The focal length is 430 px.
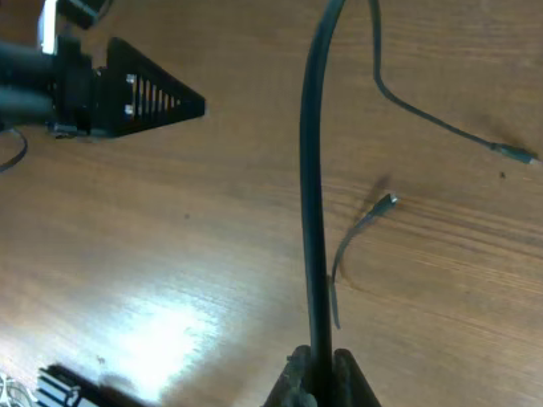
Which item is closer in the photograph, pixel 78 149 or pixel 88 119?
pixel 88 119

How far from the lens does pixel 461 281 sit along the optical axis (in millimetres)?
378

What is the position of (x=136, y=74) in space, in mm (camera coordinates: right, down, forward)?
(-91, -88, 311)

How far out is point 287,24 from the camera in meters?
0.49

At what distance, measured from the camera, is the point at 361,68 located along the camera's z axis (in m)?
0.44

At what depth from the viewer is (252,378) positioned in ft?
1.65

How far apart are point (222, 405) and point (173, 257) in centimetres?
19.3

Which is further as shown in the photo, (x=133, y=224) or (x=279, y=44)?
(x=133, y=224)

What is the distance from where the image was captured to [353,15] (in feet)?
1.47

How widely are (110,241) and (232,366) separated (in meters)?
0.26

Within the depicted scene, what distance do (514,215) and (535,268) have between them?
49 mm

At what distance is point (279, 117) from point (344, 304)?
0.22 metres

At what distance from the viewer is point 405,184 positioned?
16.17 inches

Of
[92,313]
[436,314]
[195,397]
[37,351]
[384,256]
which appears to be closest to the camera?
[436,314]

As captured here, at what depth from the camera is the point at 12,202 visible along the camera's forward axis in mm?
789

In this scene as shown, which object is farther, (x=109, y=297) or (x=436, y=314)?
(x=109, y=297)

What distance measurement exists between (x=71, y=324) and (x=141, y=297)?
0.530 ft

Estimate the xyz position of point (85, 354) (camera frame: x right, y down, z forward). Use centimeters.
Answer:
(-27.1, 22.4, 67.1)

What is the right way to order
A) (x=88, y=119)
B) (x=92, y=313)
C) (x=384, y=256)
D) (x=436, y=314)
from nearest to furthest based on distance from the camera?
(x=88, y=119) < (x=436, y=314) < (x=384, y=256) < (x=92, y=313)

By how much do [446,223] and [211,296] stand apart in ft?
0.98

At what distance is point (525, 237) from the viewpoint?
0.35m

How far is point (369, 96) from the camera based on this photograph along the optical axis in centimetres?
43.6

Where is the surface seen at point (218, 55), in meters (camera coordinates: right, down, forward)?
(-0.063, -0.184, 0.549)
